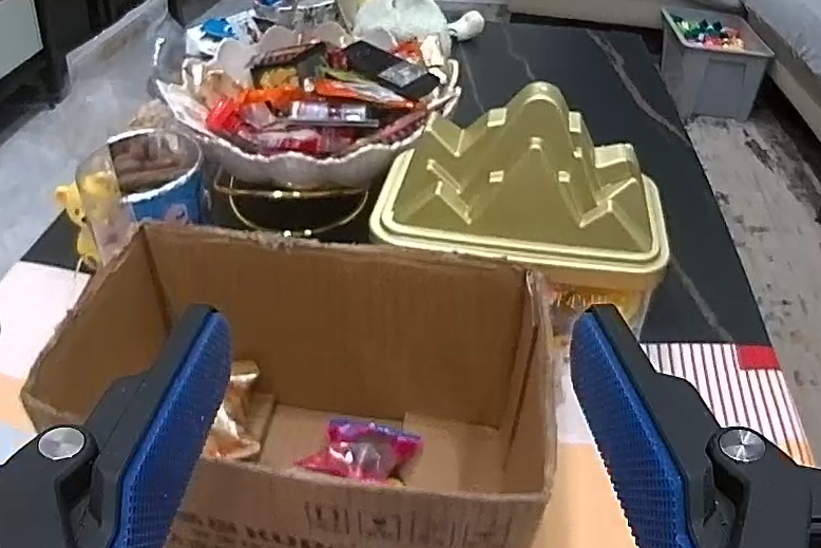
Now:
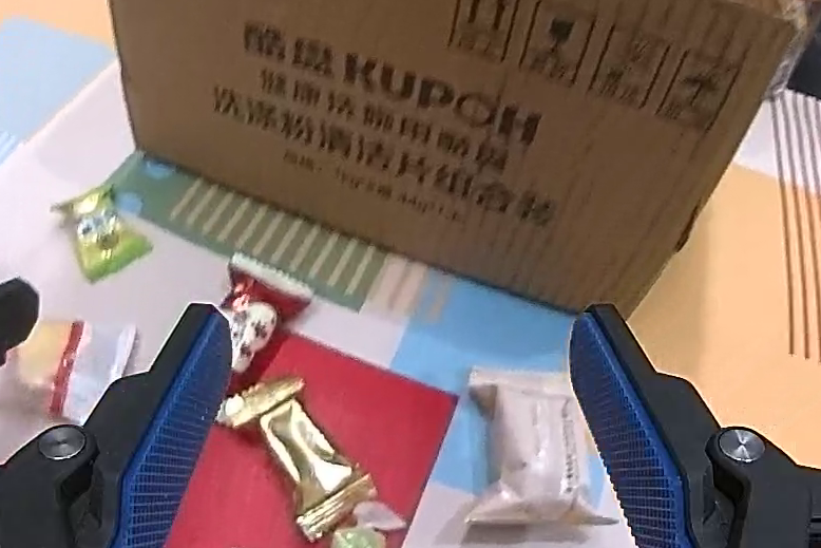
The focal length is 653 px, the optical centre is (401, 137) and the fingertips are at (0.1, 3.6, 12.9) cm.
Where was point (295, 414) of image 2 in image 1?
out of view
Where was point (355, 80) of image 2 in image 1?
[255, 537]
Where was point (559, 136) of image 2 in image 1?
out of view
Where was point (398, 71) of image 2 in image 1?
[282, 535]
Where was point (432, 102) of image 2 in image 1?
out of view
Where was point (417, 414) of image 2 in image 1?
out of view
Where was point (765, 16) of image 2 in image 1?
[517, 501]
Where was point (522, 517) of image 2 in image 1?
out of view
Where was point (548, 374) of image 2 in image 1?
out of view
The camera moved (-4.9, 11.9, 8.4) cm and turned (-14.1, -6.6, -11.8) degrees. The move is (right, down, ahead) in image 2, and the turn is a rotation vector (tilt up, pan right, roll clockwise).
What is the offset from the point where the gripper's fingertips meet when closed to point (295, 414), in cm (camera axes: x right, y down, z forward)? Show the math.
Match in image 1: out of view, so can't triangulate
Depth by eye ≈ 20.0 cm
Right of the camera ≈ -3.5 cm
Down from the camera ≈ 9.1 cm
From the fingertips = (right, down, depth) − fingertips = (-3.5, 9.1, 20.0) − (0.1, 3.6, 12.9) = (-3.6, 5.5, 7.1) cm
Is that point where the fingertips would close? no
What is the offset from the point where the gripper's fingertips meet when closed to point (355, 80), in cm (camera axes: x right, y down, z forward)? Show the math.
Match in image 1: (255, 537)
Lens distortion: too large to triangulate
Depth by eye ≈ 21.1 cm
Right of the camera = (x − centre x) × depth / focal length = (355 − 401) × 21.1 / 653 = -1.5 cm
Down from the camera = (y − centre y) × depth / focal length = (80 − 137) × 21.1 / 653 = -1.8 cm
From the fingertips = (right, down, depth) − fingertips = (-1.5, -1.8, 21.1) − (0.1, 3.6, 12.9) = (-1.6, -5.4, 8.2) cm
Is that point where the fingertips would close? no
